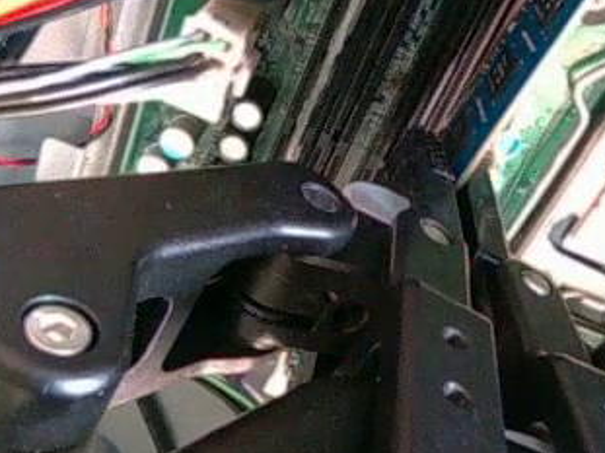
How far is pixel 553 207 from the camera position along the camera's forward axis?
17.6 centimetres

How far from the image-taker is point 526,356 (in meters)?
0.106

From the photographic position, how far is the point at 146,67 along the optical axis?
13.9cm

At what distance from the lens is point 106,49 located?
186 millimetres

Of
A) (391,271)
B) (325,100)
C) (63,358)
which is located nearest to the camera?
(63,358)

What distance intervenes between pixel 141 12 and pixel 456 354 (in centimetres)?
12.1

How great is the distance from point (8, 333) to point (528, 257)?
138mm

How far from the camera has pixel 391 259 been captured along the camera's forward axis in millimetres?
116

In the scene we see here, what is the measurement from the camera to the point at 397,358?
0.285 ft

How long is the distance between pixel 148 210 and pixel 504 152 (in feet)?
0.338

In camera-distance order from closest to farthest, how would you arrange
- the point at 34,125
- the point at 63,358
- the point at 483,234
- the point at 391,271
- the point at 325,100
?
the point at 63,358, the point at 391,271, the point at 483,234, the point at 325,100, the point at 34,125

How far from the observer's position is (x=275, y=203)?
11.0 cm

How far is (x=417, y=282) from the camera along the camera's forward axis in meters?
0.102

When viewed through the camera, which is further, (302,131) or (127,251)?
(302,131)

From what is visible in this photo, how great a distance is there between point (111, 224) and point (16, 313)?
20 mm

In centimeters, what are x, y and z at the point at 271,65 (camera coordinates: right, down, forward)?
(-0.6, -3.5, 16.8)

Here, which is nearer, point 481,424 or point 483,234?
point 481,424

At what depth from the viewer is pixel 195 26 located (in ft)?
0.479

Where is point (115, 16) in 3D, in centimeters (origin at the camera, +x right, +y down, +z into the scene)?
(-4.2, -4.8, 18.2)

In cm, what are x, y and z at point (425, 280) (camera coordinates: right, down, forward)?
(1.7, 0.8, 10.8)

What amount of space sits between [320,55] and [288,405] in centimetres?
9.8

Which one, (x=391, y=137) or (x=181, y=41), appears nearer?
(x=181, y=41)

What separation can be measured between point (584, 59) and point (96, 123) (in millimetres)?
118
